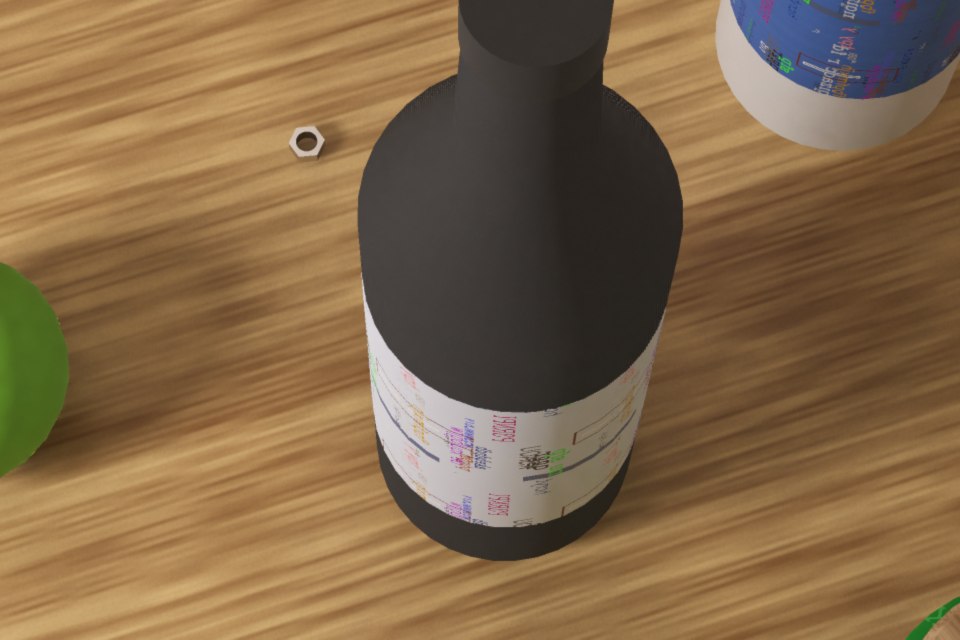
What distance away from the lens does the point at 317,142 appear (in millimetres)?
827

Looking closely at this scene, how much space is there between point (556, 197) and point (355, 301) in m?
0.247

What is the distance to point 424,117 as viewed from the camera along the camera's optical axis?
60.0cm

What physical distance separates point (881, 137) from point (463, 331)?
0.855ft

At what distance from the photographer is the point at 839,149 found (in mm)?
833

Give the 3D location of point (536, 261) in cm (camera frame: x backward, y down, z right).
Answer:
(-58.9, -1.3, 1.2)

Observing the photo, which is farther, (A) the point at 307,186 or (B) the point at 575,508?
(A) the point at 307,186

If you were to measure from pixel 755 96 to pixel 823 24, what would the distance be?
0.071 metres

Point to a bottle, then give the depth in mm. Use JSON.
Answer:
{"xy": [515, 282], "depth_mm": 594}

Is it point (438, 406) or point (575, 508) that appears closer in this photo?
point (438, 406)

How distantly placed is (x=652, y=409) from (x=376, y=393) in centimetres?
11.8

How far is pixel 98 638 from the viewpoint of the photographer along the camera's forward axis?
0.782m

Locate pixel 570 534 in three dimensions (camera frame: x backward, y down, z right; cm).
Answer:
(-78.1, 6.2, 2.6)

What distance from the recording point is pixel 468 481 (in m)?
0.714

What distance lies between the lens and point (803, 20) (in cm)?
76.1

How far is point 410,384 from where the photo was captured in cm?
66.1

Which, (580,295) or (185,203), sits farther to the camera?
(185,203)

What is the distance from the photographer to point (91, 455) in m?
0.800
